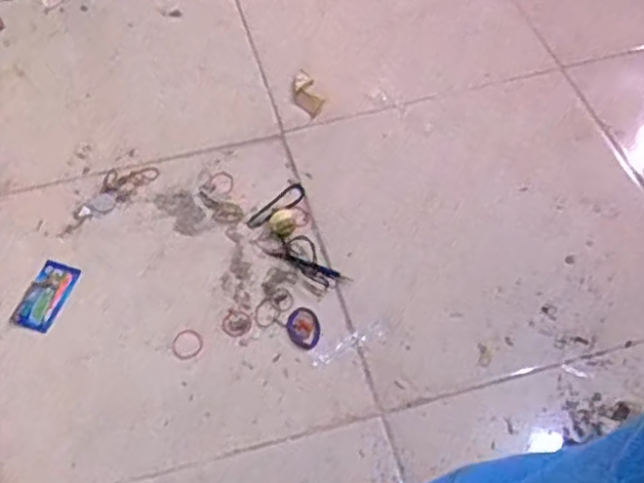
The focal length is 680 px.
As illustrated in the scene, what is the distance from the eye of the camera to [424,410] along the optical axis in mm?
693

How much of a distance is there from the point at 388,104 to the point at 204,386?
19.02 inches

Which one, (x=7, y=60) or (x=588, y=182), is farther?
(x=7, y=60)

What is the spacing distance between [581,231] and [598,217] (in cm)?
3.2

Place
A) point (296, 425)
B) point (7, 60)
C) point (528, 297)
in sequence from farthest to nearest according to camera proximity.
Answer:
point (7, 60), point (528, 297), point (296, 425)

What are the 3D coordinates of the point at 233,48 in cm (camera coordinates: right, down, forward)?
(-13.2, -28.8, 100.6)

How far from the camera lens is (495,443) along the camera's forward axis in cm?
66.9

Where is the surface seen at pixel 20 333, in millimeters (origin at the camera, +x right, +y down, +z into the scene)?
(-334, 102, 733)

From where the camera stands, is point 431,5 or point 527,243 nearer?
point 527,243

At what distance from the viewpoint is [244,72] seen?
39.66 inches

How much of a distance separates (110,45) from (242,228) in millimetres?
393

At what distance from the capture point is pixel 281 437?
67.3 centimetres

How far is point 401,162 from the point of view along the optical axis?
88.5cm

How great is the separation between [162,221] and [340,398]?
0.313 meters

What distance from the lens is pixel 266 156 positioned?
2.877 ft

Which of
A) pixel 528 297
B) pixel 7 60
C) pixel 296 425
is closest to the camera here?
pixel 296 425

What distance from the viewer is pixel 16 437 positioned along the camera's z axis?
666 mm

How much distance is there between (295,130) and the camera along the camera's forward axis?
909 mm

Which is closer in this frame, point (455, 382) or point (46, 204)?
point (455, 382)

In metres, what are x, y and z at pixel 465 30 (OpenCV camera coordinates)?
(0.218, -0.321, 1.048)

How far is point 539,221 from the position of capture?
0.823 metres

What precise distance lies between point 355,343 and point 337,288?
73mm

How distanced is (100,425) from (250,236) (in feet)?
0.897
